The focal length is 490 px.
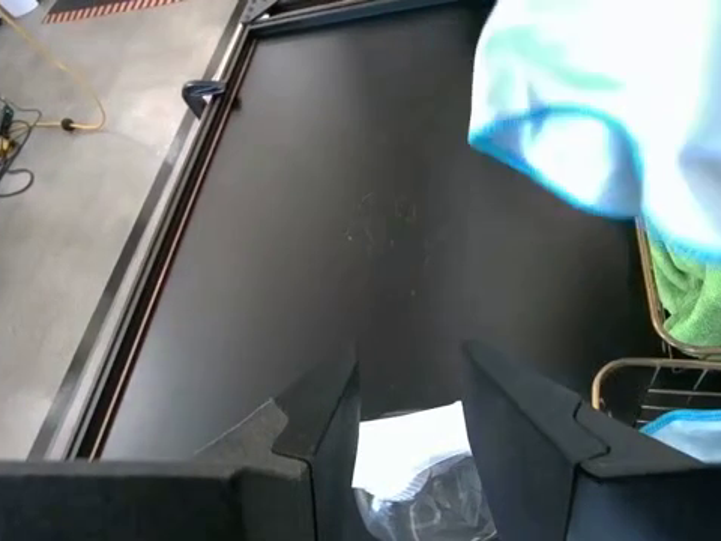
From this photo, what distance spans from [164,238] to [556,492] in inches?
25.40

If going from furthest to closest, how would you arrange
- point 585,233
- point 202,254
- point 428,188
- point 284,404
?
point 202,254
point 428,188
point 585,233
point 284,404

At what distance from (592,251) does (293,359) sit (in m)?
0.310

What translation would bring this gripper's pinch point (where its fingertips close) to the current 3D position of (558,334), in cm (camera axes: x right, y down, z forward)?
(16.3, 3.6, 31.8)

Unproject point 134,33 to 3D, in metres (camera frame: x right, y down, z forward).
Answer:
(-1.314, -1.375, 2.835)

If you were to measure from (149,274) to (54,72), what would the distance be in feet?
9.963

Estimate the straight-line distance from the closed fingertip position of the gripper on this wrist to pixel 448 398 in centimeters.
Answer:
34.3

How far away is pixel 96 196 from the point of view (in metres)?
2.260

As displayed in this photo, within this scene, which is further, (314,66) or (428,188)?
(314,66)

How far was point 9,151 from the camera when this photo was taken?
268.5 cm

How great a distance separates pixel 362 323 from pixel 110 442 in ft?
1.014

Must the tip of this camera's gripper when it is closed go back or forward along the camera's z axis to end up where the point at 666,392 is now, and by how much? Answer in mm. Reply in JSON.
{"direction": "forward", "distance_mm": 268}

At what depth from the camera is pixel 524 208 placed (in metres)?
0.495

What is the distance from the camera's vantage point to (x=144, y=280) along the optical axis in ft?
2.000

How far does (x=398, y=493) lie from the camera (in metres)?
0.217

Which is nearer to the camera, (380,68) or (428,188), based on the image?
(428,188)

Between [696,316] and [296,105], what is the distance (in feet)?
1.822

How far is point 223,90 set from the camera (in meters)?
0.732

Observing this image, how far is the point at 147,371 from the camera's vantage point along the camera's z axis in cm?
55.9

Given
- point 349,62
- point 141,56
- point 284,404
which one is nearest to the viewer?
point 284,404

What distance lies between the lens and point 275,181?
63.6 cm

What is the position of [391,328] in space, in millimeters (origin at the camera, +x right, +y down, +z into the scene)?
(30, 57, 483)

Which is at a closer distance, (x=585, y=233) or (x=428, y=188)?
(x=585, y=233)

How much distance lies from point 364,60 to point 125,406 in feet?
1.779

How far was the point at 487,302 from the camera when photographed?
0.461 meters

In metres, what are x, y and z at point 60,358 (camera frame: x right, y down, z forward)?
(-1.150, 0.337, 1.862)

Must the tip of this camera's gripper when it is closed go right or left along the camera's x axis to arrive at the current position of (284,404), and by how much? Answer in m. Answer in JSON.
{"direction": "left", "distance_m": 0.023}
